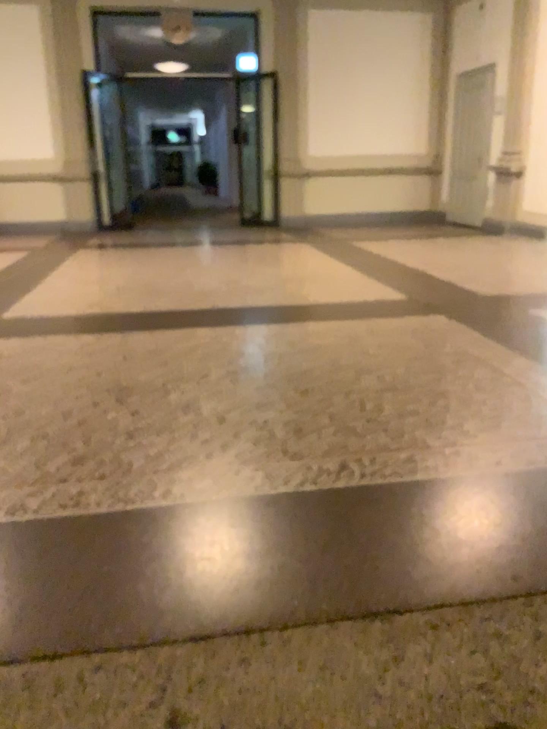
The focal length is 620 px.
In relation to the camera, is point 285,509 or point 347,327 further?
point 347,327

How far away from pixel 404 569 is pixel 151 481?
812 millimetres

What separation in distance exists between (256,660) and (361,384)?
1.57m

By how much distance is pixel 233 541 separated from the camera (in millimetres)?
1553

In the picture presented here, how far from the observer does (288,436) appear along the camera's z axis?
7.09 ft

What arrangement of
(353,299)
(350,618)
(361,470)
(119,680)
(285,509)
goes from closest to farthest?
(119,680), (350,618), (285,509), (361,470), (353,299)

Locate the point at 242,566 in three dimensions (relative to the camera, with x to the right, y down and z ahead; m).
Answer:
(-0.07, 0.49, 1.45)

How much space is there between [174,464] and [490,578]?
100cm

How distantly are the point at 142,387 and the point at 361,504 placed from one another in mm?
1272

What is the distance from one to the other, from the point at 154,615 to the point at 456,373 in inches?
72.8

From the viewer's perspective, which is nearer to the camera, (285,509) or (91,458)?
(285,509)

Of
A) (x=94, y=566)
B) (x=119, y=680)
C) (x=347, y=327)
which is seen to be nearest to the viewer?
(x=119, y=680)

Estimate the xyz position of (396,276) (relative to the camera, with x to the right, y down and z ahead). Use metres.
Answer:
(0.98, -0.64, 4.90)

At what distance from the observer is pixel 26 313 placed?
403 cm

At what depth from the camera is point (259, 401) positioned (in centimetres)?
247

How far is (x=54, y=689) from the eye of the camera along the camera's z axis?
44.3 inches

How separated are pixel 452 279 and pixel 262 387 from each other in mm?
2634

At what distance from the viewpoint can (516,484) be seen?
1803mm

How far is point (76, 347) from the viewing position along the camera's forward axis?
326 centimetres

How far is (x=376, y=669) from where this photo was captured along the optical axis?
115 centimetres

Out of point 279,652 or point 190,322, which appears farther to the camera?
point 190,322

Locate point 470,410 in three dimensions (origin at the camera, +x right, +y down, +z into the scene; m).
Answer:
(0.75, 0.20, 2.34)

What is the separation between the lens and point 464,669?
115 cm
